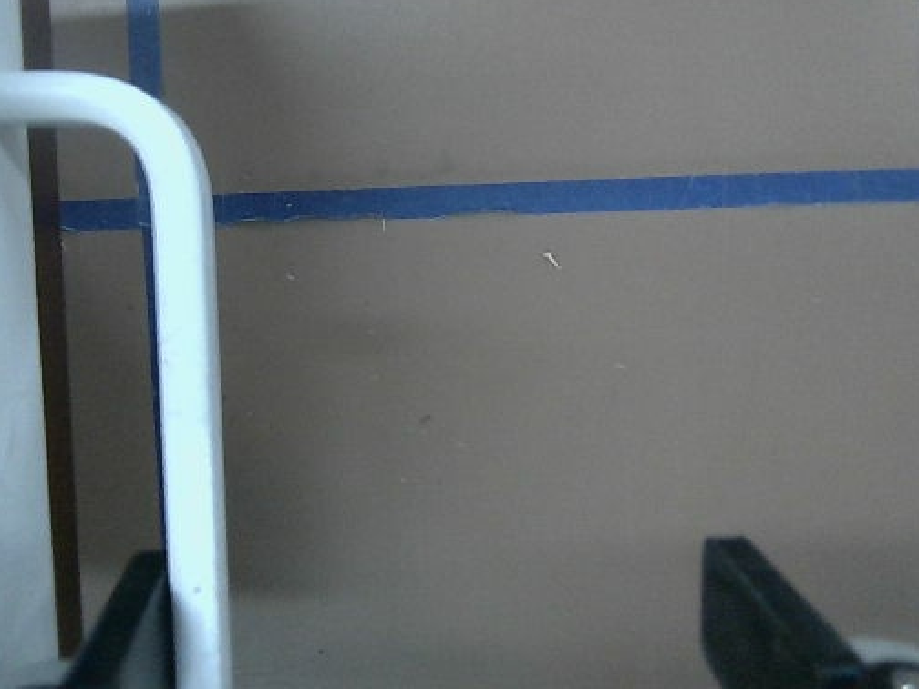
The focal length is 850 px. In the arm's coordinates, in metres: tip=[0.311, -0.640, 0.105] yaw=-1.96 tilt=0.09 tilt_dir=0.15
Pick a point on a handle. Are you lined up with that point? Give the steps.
Handle: at (194, 418)
Where the gripper would land: (434, 432)
Offset right in the picture ≈ -0.036 m
Offset up in the picture ≈ 0.035 m
Picture right, in the arm's axes = (cos(yaw), sin(yaw)) = (cos(-1.96), sin(-1.96)) = (-0.379, -0.925)
Picture up, in the arm's axes = (-sin(yaw), cos(yaw)) = (0.925, -0.379)
Move = offset right × picture right + offset up × picture up = -0.036 × (-0.379, -0.925) + 0.035 × (0.925, -0.379) = (0.046, 0.020) m
Target = tip + move = (0.311, -0.640) + (0.046, 0.020) = (0.357, -0.620) m
Length of the move = √(0.046² + 0.020²) = 0.050 m
Lined up (within 0.02 m)? 0.050 ≥ 0.02, so no
